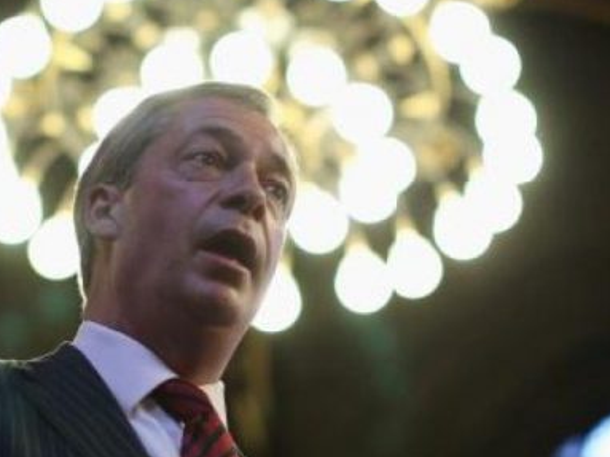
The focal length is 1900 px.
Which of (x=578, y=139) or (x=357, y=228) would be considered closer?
(x=357, y=228)

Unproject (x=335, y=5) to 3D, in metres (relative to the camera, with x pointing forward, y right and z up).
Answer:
(6.44, 0.10, 0.75)

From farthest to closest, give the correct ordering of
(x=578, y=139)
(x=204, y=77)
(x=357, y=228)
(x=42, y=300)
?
(x=578, y=139) > (x=42, y=300) > (x=357, y=228) > (x=204, y=77)

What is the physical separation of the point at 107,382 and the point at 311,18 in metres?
4.58

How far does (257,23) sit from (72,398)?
448cm

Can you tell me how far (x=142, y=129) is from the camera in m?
2.13

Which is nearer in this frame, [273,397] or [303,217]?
[303,217]

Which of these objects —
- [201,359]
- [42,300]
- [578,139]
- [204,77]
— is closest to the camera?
[201,359]

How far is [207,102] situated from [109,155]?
0.13 metres

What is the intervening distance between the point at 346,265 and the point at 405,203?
461 millimetres

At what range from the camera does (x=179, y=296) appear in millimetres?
1963

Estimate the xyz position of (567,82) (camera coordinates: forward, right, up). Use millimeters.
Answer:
(10892, 1483, 826)

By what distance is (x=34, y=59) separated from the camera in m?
6.27

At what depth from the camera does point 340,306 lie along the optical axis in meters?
11.1

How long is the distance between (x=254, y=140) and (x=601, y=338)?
29.3 ft

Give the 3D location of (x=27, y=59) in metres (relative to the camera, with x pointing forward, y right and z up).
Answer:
(6.27, -0.92, 0.56)

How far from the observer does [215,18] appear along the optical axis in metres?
6.34

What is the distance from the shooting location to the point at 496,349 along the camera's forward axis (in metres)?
11.1

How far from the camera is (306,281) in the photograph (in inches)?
444

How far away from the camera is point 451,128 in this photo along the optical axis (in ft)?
21.9

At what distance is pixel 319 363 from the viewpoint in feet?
37.0

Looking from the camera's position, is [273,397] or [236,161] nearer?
[236,161]

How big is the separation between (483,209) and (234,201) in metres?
4.59
